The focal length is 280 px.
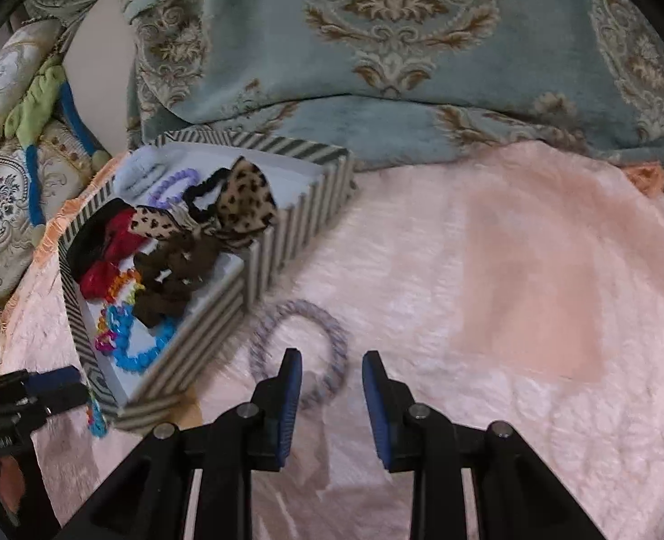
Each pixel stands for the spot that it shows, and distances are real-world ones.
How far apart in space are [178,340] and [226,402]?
43 millimetres

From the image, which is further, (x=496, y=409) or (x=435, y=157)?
(x=435, y=157)

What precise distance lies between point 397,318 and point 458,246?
0.205ft

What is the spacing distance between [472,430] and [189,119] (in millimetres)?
447

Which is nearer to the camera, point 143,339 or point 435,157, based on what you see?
point 143,339

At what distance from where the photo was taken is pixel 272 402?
0.080 m

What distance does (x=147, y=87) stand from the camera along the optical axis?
29.7 cm

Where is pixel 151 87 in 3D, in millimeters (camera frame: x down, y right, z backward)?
(-280, -267, -283)

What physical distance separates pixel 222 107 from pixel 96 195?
0.215 metres

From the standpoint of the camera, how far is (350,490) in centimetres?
9.2

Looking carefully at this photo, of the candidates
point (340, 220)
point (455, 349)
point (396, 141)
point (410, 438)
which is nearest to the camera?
point (410, 438)

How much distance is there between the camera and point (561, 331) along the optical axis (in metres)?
0.111

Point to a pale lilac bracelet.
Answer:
[301, 343]

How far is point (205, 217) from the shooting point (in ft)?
0.631

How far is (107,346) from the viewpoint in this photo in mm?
151

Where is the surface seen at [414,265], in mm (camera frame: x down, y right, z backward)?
(-3, 48, -158)

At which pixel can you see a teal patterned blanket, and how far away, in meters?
[385,58], 0.209 meters

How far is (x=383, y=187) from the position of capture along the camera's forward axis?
0.201 metres

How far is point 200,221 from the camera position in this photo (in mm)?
190
